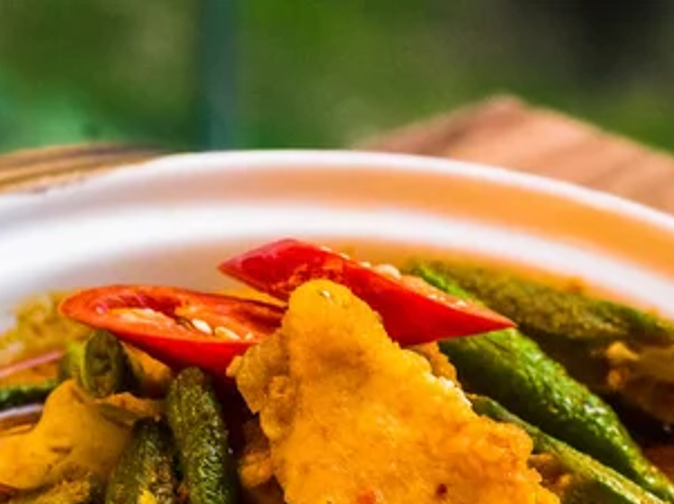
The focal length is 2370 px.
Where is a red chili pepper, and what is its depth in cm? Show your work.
Position in the image: (370, 285)
Endpoints: (229, 258), (513, 325)
Size in the image = √((513 − 229)² + (325 − 258)²) = 292 px
Actual size ≈ 4.8 cm
Distance = focal length × actual size / size in the image = 2370 × 4.8 / 292 = 39.0 cm
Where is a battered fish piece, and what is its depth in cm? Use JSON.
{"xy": [408, 496], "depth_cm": 35.6}
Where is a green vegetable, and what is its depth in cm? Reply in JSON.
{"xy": [614, 343], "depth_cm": 43.7}
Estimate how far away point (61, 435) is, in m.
0.415
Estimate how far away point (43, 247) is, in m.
0.456
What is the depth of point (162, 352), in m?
0.403
